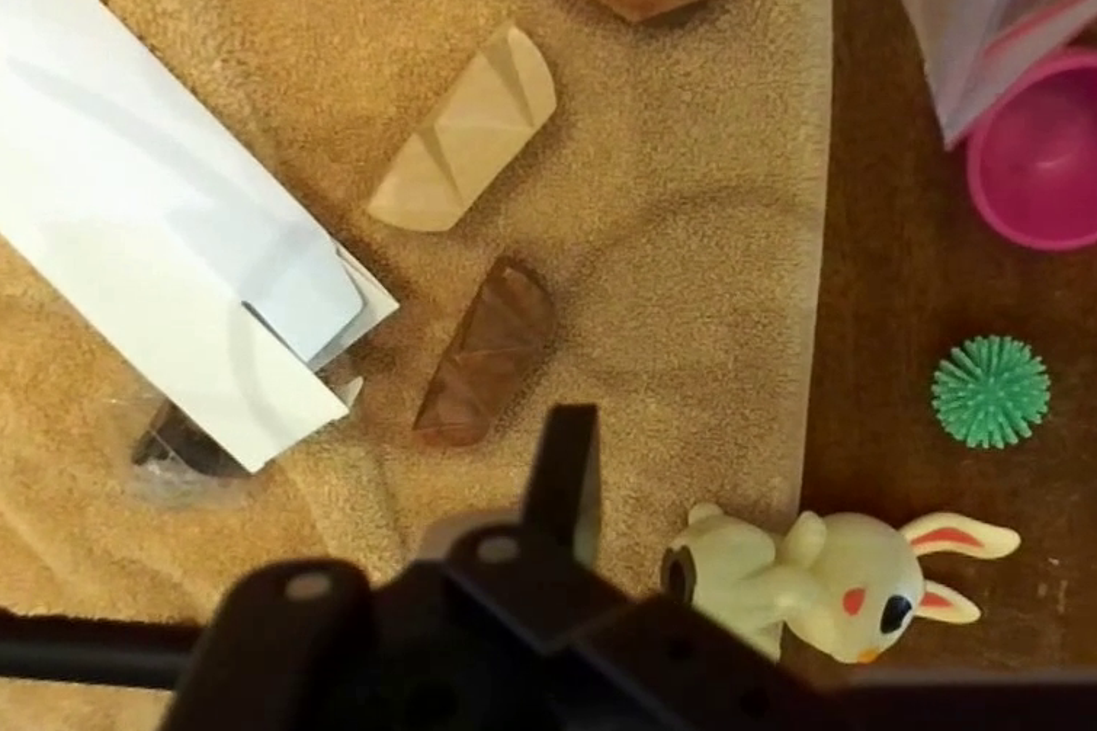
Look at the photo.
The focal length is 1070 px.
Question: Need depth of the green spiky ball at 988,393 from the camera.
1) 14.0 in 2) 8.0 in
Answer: 1

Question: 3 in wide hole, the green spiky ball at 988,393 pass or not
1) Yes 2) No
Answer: 1

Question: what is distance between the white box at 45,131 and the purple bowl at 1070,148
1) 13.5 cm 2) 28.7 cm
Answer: 2

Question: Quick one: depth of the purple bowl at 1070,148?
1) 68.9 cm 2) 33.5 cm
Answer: 2

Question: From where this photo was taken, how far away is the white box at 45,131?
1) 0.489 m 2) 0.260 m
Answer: 2

